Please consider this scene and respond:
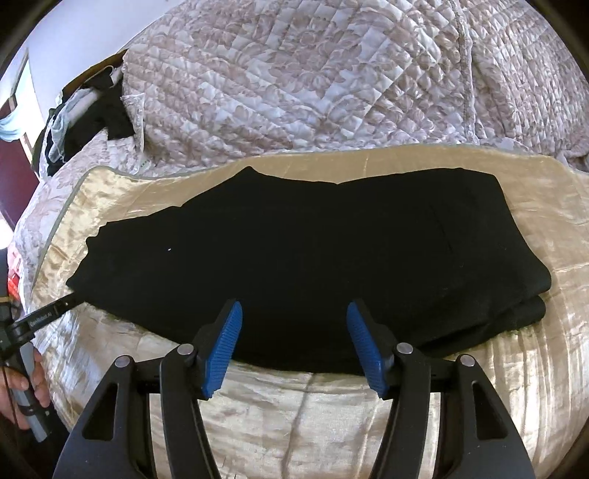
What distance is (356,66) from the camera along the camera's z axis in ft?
0.969

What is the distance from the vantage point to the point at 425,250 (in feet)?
0.507

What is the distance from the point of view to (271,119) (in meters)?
0.405

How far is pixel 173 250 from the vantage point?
223 millimetres

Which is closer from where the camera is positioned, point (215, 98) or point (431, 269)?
point (431, 269)

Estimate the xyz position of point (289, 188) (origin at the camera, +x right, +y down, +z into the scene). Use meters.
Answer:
(-0.004, -0.066, 0.249)

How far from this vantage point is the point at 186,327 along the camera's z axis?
0.506ft

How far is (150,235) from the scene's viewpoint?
0.863 ft

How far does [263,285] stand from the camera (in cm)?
16.8

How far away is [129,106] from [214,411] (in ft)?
2.247

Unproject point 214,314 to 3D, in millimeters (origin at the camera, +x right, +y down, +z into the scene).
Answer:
(-59, 51, 156)

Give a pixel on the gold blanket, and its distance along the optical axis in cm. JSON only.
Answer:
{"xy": [331, 413], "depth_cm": 10.5}

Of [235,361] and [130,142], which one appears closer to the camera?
[235,361]

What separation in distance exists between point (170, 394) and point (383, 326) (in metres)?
0.084

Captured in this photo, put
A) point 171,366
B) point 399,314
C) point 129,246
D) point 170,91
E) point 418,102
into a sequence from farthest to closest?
point 170,91 > point 418,102 > point 129,246 > point 399,314 > point 171,366

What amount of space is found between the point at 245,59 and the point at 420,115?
1.221 ft

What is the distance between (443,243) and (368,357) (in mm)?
125

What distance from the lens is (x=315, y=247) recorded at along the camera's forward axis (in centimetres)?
18.6

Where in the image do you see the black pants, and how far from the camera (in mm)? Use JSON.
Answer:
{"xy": [295, 265], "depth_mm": 176}
